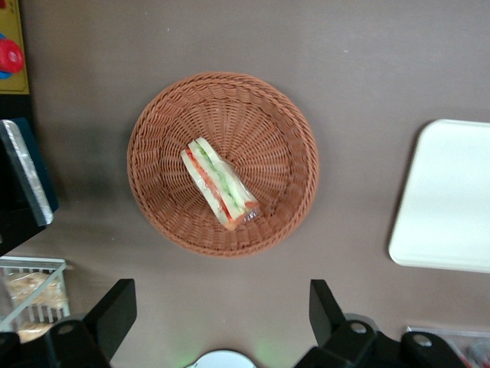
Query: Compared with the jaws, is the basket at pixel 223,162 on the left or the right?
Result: The answer is left.
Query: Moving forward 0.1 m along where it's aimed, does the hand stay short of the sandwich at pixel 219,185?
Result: yes
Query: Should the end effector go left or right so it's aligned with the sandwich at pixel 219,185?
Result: For the sandwich at pixel 219,185, it's left.
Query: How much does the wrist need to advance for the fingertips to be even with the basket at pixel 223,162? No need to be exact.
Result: Something like 0.29 m.
